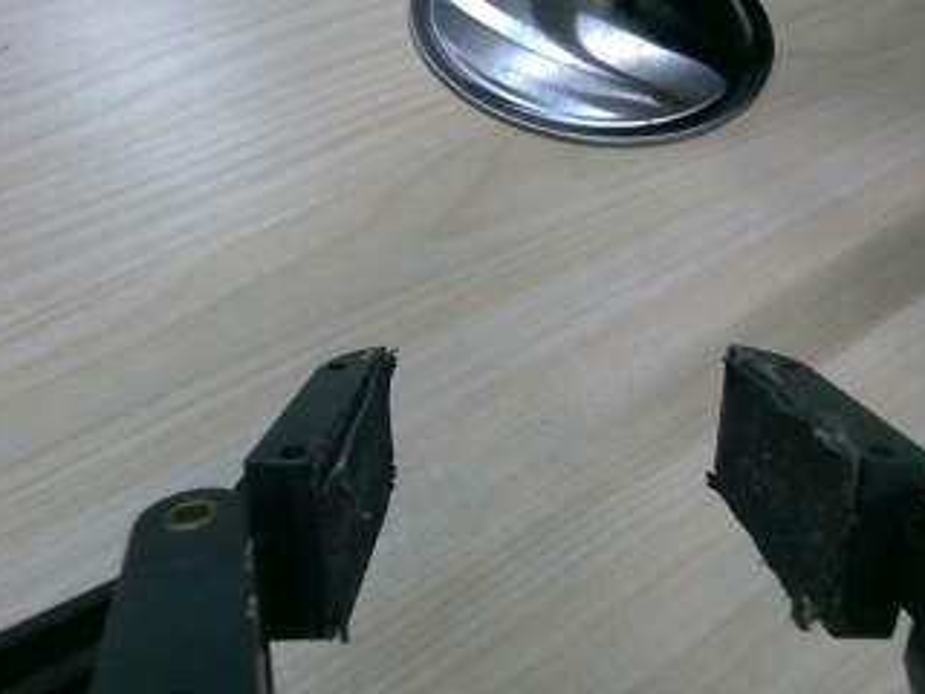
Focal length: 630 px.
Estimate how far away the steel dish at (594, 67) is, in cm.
25.4
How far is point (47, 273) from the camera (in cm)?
18.3
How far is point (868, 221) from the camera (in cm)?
22.4
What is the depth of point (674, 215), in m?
0.217
